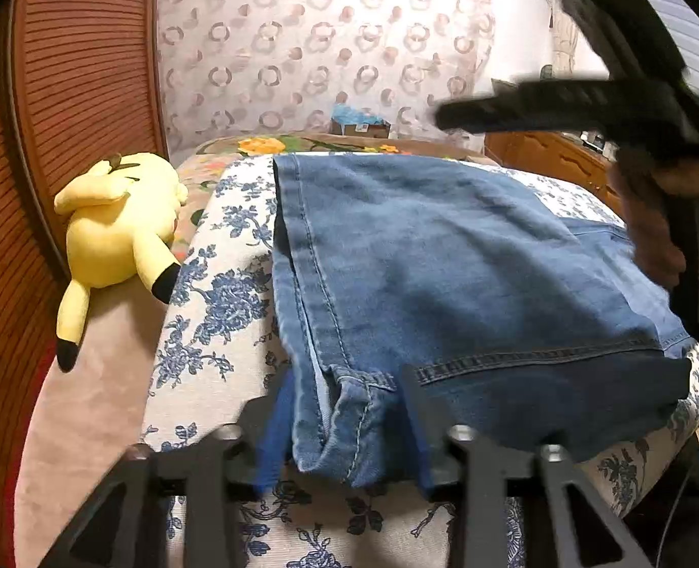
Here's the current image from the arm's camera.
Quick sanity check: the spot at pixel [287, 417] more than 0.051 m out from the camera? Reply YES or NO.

YES

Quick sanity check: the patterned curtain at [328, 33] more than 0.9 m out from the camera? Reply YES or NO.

YES

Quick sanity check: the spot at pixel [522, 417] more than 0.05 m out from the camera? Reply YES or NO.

YES

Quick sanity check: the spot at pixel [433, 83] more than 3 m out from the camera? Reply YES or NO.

NO

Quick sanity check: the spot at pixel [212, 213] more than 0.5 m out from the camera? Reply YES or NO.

NO

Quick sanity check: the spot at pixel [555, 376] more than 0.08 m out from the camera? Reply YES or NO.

YES

